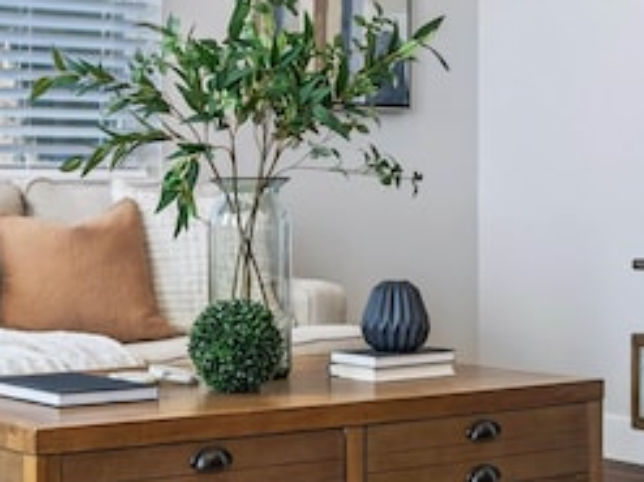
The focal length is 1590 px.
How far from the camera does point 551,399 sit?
2.99 meters

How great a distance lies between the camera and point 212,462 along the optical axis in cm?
249

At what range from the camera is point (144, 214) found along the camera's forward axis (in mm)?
4465

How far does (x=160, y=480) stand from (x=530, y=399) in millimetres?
818

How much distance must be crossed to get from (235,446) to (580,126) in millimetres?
3065

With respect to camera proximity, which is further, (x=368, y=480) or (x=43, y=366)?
(x=43, y=366)

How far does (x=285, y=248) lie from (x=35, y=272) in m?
1.38

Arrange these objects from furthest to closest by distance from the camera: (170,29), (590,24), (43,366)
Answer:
(590,24)
(43,366)
(170,29)

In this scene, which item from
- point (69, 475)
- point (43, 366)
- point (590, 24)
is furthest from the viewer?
point (590, 24)

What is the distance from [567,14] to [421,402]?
2890 mm

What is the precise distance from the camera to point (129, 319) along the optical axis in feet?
13.7

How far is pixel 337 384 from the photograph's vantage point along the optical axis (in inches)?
115

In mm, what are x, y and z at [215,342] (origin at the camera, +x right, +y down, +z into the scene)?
(-187, 178, 2770)

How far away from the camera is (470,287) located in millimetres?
5744

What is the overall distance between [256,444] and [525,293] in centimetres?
312

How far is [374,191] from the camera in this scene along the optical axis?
18.0 ft

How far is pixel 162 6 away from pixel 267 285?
88.9 inches

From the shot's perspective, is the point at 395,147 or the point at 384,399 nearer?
the point at 384,399

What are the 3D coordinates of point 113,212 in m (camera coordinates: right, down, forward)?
(-0.57, -0.08, 4.35)

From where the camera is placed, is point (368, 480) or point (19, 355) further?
point (19, 355)

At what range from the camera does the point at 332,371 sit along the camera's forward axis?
3.07m

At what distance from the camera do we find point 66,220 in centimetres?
445

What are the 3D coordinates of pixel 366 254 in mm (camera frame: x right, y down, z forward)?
(150, 45, 5440)
